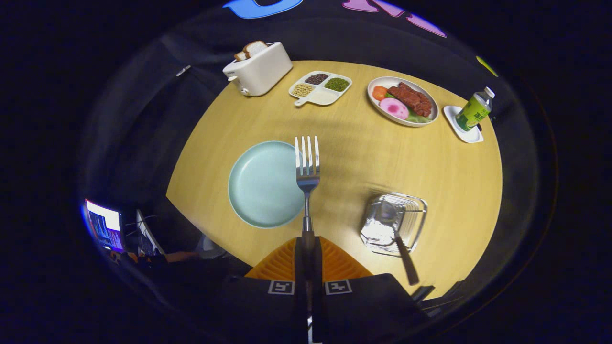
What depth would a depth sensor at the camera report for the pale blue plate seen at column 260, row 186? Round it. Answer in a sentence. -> The camera is 35 cm from the pale blue plate seen at column 260, row 186.
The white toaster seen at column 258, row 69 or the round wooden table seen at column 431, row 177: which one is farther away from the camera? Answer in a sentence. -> The white toaster is the more distant one.
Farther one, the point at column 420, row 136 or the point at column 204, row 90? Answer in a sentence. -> That's the point at column 204, row 90.
